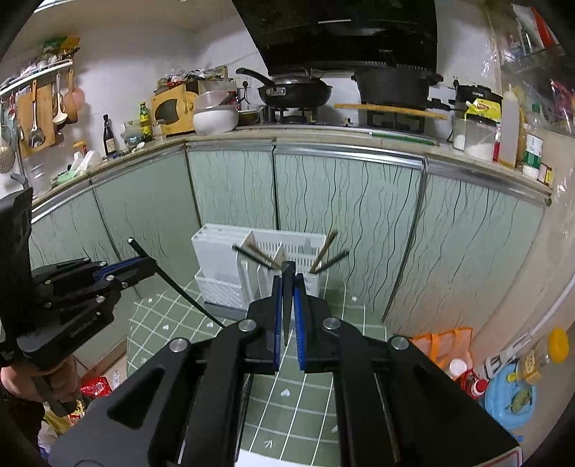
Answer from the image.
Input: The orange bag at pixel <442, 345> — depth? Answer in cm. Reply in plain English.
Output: In camera coordinates, the orange bag at pixel <442, 345> has a depth of 49.8 cm.
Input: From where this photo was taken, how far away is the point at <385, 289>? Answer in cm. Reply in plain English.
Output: The range from the camera to the point at <385, 289> is 68.5 cm.
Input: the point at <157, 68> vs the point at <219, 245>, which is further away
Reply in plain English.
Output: Between the point at <157, 68> and the point at <219, 245>, the one lying at greater depth is the point at <157, 68>.
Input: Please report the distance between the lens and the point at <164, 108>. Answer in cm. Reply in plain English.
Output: In this image, the depth of the point at <164, 108> is roughly 101.7 cm.
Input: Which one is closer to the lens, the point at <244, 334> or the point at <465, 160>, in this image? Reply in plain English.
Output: Comparing the point at <244, 334> with the point at <465, 160>, the nearer to the camera is the point at <244, 334>.
